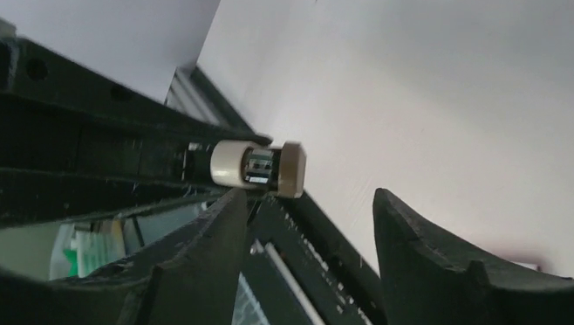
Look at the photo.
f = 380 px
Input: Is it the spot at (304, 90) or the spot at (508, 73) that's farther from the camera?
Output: the spot at (304, 90)
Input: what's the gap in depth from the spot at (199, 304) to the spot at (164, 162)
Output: around 11.7 centimetres
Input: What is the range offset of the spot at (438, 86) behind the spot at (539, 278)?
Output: around 25.7 centimetres
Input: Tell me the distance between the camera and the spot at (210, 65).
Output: around 66.8 centimetres
